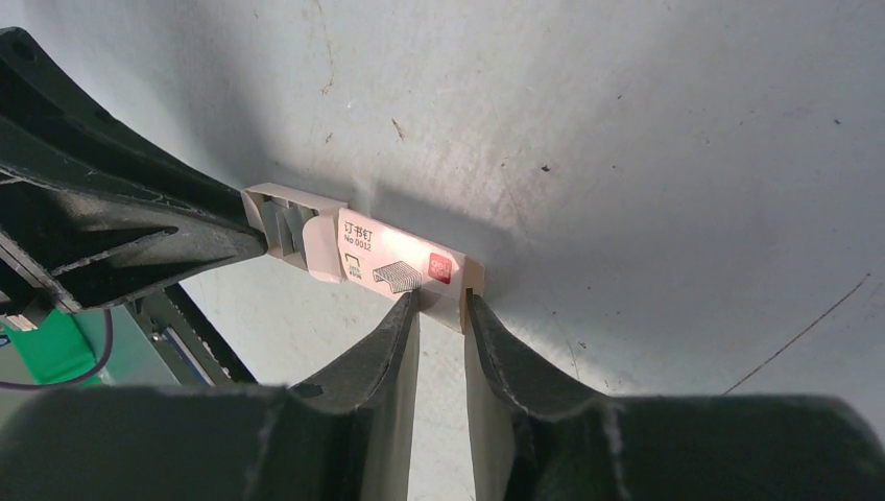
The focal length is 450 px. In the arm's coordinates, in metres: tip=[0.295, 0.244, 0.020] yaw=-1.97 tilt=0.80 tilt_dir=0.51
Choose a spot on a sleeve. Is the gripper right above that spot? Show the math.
Sleeve: pixel (402, 263)
Spot straight below the gripper: (441, 301)
Gap right in the image ≈ -0.013 m
Gap up in the image ≈ 0.011 m
Image right, in the arm's axes = (cos(yaw), sin(yaw)) = (cos(-1.97), sin(-1.97)) = (-0.389, -0.921)
Image up, in the arm's axes = (-sin(yaw), cos(yaw)) = (0.921, -0.389)
Move = gap right · image right + gap up · image up = -0.013 · (-0.389, -0.921) + 0.011 · (0.921, -0.389) = (0.015, 0.008) m
New position = tip + move = (0.295, 0.244) + (0.015, 0.008) = (0.310, 0.252) m
Length of the move = √(0.015² + 0.008²) = 0.017 m
Lined up (within 0.02 m)? 0.017 < 0.02, so yes
